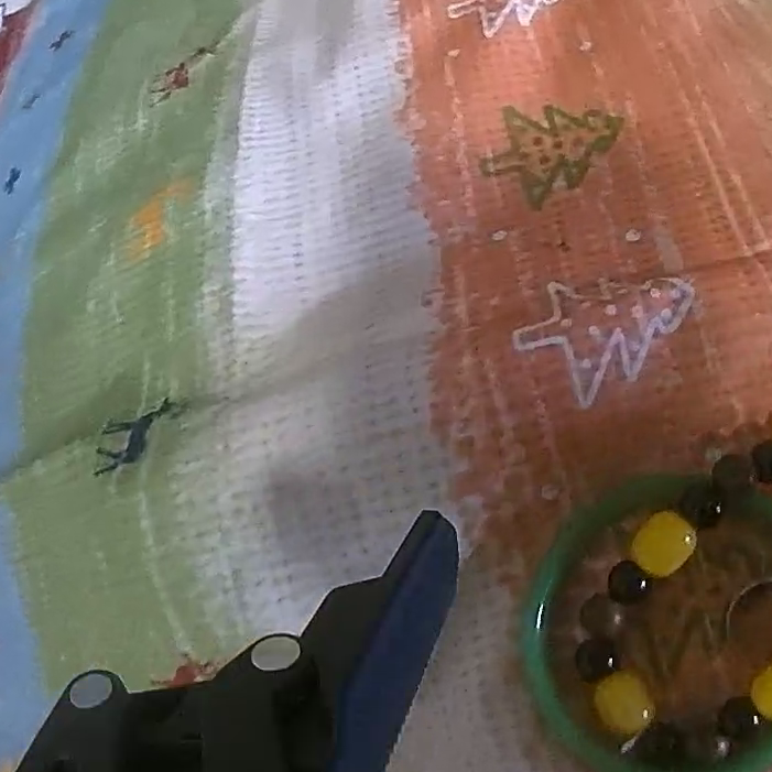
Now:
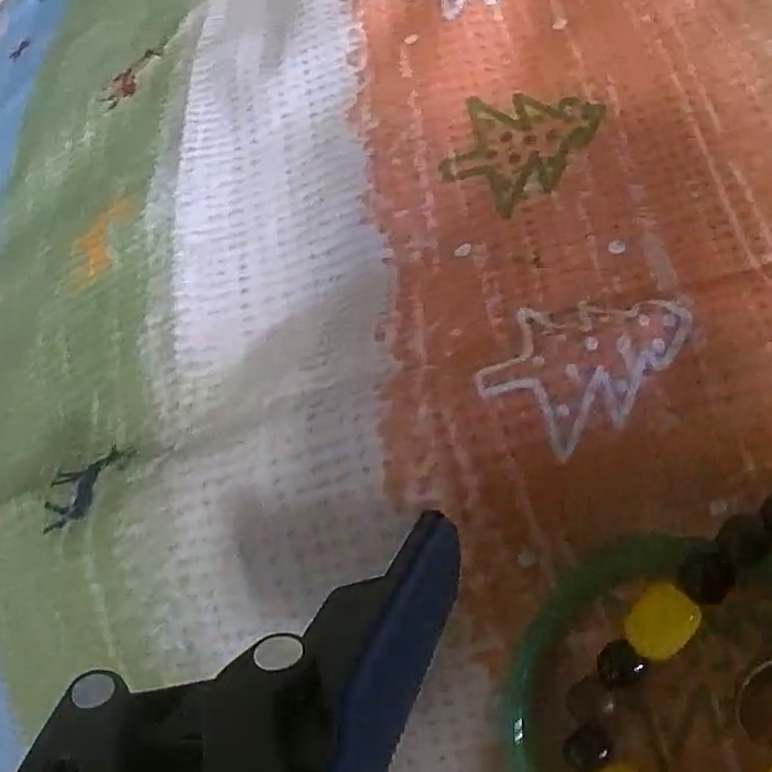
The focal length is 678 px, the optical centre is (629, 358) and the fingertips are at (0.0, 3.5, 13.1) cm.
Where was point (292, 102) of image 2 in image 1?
[345, 103]
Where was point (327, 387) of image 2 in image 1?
[380, 342]
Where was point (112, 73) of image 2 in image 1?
[164, 67]
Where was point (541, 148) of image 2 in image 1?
[567, 152]
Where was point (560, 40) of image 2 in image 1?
[584, 60]
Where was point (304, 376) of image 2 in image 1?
[358, 334]
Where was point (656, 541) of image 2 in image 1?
[660, 479]
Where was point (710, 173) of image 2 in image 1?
[712, 177]
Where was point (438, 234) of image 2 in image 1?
[477, 221]
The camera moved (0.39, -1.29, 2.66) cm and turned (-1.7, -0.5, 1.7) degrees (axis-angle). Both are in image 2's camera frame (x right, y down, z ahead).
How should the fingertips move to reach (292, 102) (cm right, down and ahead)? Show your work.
Same point in image 1: (345, 103)
Lens distortion: too large to triangulate
Depth by eye ≈ 17.4 cm
Right of the camera ≈ -10.1 cm
Down from the camera ≈ -7.6 cm
Offset = (right, down, depth) - fingertips = (-10.1, -7.6, 17.4) - (0.0, 3.5, 13.1) = (-10.1, -11.1, 4.3) cm
Is that point where the fingertips would close? no
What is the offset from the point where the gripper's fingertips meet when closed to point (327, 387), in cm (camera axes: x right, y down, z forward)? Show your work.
Same point in image 1: (380, 342)
Lens distortion: too large to triangulate
Depth by eye ≈ 13.8 cm
Right of the camera ≈ -6.6 cm
Down from the camera ≈ 0.6 cm
Offset = (right, down, depth) - fingertips = (-6.6, 0.6, 13.8) - (0.0, 3.5, 13.1) = (-6.6, -2.9, 0.7) cm
Is that point where the fingertips would close? no
